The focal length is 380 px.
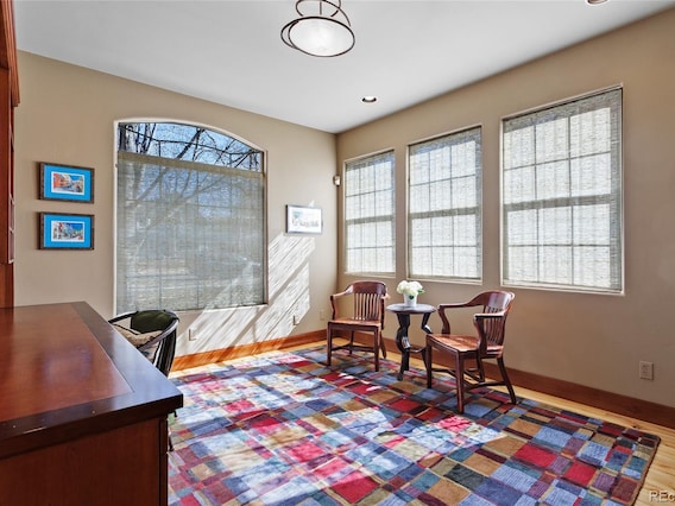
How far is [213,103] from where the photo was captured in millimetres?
4270

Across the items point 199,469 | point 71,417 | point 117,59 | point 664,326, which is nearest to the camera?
point 71,417

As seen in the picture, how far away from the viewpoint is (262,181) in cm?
471

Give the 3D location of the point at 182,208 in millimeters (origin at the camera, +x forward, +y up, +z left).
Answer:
(4120, 475, 1645)

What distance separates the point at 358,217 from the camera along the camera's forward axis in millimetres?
5167

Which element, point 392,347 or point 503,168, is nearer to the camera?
point 503,168

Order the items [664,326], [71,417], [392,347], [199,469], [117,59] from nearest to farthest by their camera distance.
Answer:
[71,417] < [199,469] < [664,326] < [117,59] < [392,347]

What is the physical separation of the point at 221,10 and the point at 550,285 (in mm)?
3328

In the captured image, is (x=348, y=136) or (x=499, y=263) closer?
(x=499, y=263)

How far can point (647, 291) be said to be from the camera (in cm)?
270

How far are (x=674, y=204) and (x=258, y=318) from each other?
4002mm

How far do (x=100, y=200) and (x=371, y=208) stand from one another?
2.96 m

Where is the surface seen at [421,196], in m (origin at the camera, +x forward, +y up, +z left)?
(4.36, 0.65, -0.96)

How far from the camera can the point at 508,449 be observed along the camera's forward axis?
2298 millimetres

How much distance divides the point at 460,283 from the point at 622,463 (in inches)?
79.1

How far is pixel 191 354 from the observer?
161 inches

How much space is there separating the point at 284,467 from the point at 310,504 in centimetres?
36

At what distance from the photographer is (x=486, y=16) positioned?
2672mm

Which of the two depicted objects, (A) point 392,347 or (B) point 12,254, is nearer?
(B) point 12,254

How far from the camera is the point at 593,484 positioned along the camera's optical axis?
1.96 m

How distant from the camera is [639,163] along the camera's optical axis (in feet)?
8.96

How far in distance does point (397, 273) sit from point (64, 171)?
3.44m

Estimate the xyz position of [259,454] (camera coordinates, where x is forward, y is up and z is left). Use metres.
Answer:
(2.31, -1.21, 0.46)
